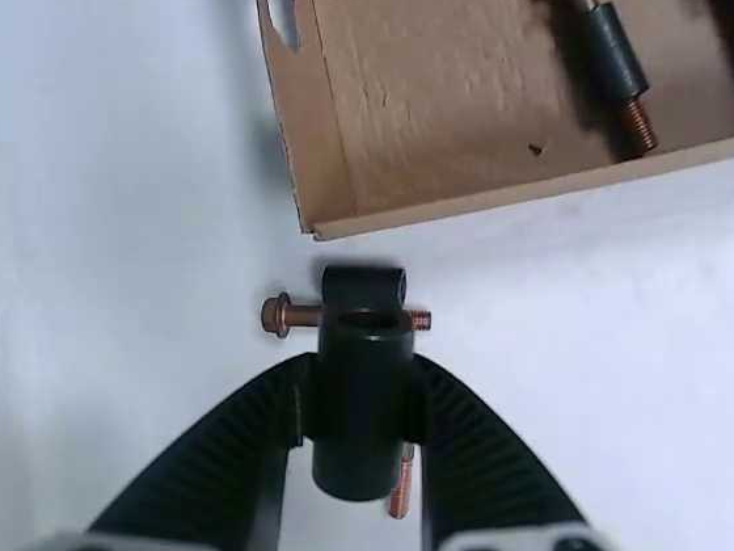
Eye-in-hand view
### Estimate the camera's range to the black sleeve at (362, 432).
Roughly 12.5 cm from the viewpoint.

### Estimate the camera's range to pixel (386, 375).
Roughly 12.3 cm from the viewpoint.

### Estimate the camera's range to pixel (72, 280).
Roughly 30.2 cm from the viewpoint.

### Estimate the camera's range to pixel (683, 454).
Roughly 24.0 cm from the viewpoint.

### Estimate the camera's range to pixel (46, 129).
Roughly 29.3 cm from the viewpoint.

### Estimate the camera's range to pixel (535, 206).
Roughly 24.1 cm from the viewpoint.

